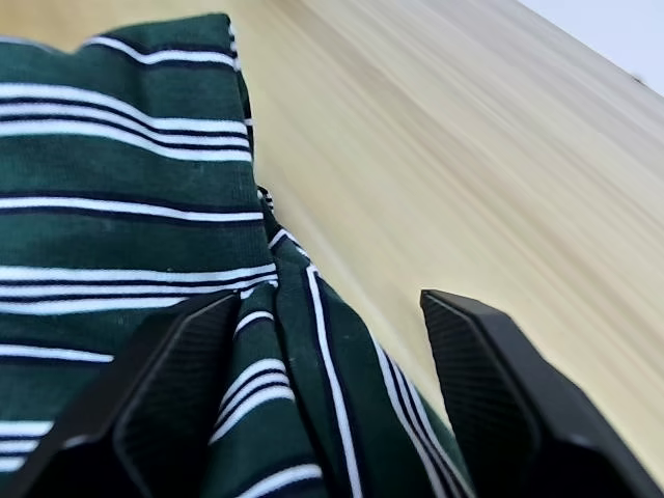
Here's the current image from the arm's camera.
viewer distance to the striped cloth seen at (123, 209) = 8.6 centimeters
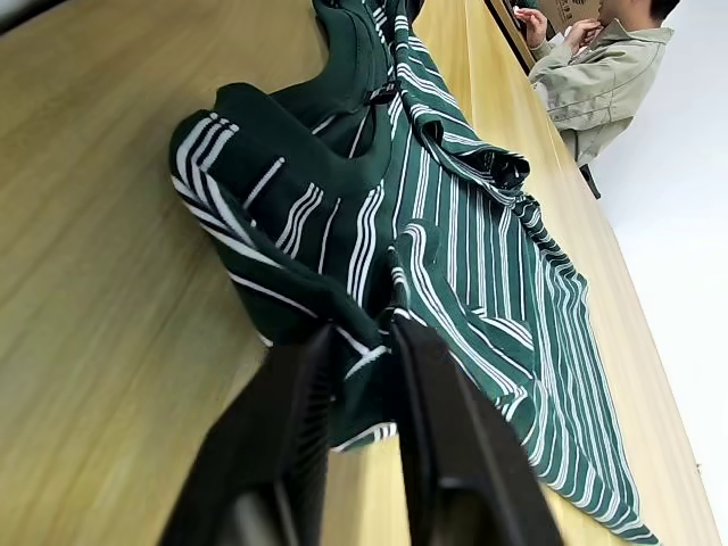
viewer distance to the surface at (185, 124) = 10.0 centimeters
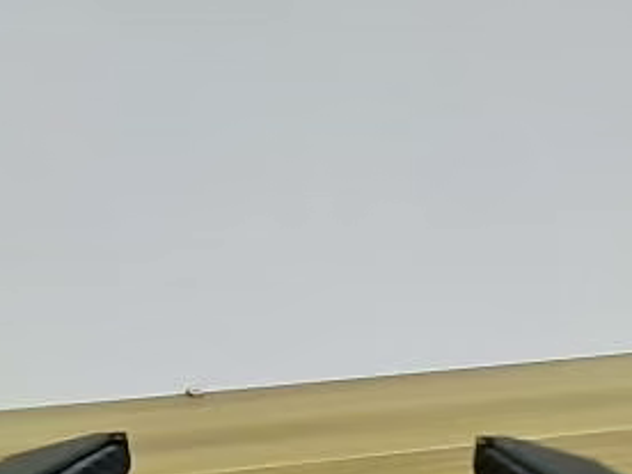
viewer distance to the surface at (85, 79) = 71.3 centimeters
